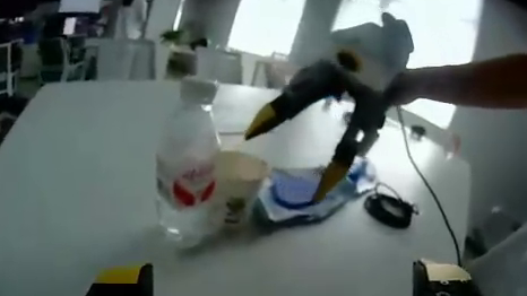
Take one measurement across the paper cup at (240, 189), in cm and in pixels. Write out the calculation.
Physical size ~ 9.5 cm
Edge pixels: (239, 227), (243, 152)
Size in pixels = sqrt((243 - 239)**2 + (227 - 152)**2) = 75 px
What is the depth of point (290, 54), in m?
3.211
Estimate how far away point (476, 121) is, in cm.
169.4
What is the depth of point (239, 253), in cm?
26.3
